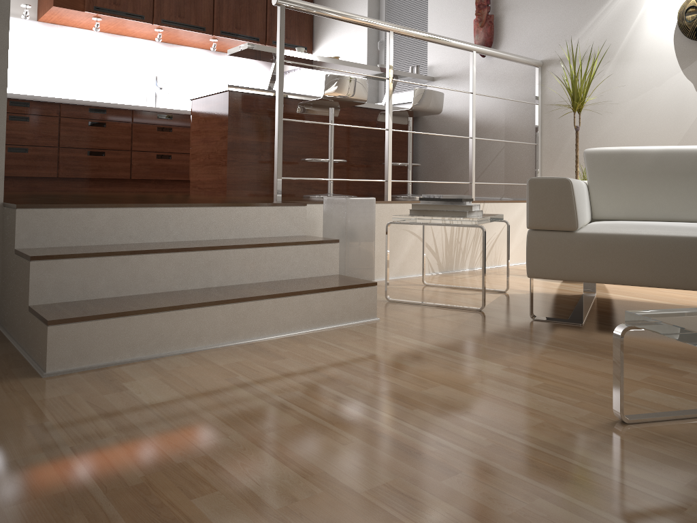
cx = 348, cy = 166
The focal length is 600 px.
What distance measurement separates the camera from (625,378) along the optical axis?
1.68 meters

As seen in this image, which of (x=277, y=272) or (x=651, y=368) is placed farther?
(x=277, y=272)

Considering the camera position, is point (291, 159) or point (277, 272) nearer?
point (277, 272)

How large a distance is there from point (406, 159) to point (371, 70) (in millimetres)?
916

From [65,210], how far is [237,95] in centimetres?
227

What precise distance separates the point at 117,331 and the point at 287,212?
42.7 inches

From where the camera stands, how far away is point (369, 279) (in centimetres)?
292

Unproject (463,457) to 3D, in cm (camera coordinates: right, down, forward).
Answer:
(23, 57, 117)

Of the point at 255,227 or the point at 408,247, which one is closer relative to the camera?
the point at 255,227

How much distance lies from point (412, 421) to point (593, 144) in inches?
128

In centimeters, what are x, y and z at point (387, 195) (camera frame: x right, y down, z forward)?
(23, 17, 347)

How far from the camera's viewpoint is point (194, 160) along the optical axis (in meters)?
4.64

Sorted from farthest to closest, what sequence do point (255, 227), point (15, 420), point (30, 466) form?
point (255, 227), point (15, 420), point (30, 466)

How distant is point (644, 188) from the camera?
8.81 feet

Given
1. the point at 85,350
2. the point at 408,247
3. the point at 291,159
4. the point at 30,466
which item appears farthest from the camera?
the point at 291,159

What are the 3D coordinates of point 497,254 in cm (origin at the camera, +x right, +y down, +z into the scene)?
(101, 60, 407)

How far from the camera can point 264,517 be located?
3.11ft

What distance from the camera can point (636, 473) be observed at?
1114mm

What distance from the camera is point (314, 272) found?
2.50m

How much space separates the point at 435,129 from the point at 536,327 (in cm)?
313

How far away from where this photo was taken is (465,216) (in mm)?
2688

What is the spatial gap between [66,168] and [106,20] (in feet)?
4.71

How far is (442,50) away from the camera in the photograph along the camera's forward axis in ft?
17.2
